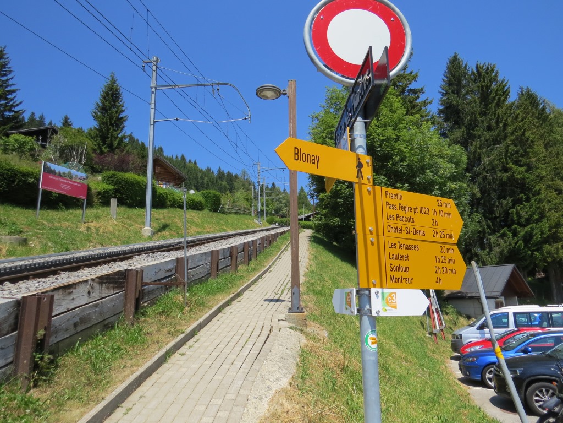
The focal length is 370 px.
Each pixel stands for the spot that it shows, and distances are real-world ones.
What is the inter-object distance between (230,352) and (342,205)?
22245mm

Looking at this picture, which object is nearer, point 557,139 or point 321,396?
point 321,396

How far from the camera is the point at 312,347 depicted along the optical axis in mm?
6211

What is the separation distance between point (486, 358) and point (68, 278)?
37.7 ft

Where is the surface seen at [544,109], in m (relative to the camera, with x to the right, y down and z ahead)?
(29.41, -11.36, 41.62)

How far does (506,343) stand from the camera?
12.4 meters

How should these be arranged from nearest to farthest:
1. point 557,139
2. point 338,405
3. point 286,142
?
point 286,142, point 338,405, point 557,139

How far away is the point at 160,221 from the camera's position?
26797 mm

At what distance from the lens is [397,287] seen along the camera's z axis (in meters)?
2.26

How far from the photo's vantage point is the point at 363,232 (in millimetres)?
2199

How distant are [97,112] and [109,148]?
473 centimetres

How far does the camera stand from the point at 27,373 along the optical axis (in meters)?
3.75

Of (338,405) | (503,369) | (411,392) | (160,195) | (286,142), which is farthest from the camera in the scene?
(160,195)

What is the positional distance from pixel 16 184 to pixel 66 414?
59.5 ft

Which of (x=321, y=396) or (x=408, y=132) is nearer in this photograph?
(x=321, y=396)

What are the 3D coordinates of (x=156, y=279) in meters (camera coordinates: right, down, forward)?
(-2.47, 1.34, 7.35)

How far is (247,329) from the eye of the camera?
23.3 feet

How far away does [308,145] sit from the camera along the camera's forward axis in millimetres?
2193

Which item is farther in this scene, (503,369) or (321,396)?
(321,396)

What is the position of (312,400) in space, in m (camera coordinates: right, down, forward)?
(0.35, 2.15, 4.25)

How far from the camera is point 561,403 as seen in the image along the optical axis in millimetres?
4793

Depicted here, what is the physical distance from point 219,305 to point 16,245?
31.7 feet

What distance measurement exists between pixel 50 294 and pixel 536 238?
37.7 metres
